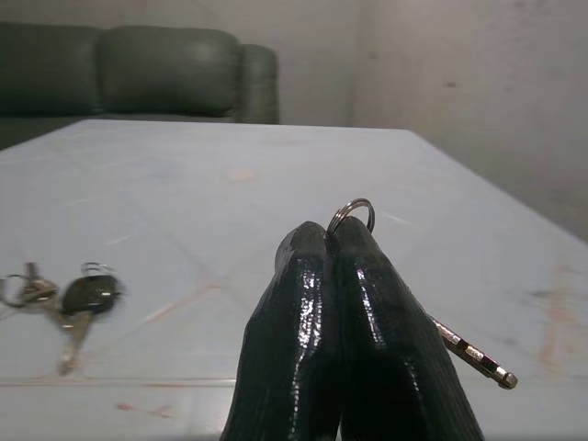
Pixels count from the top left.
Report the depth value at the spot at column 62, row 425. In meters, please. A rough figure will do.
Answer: 0.19 meters
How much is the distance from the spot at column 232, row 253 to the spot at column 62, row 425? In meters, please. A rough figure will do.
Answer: 0.18 meters
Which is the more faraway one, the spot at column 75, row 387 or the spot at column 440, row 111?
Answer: The spot at column 440, row 111
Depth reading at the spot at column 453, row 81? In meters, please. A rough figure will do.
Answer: 0.85 meters
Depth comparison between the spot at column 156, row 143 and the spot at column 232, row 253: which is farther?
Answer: The spot at column 156, row 143
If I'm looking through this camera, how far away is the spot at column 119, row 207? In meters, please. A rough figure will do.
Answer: 0.42 meters
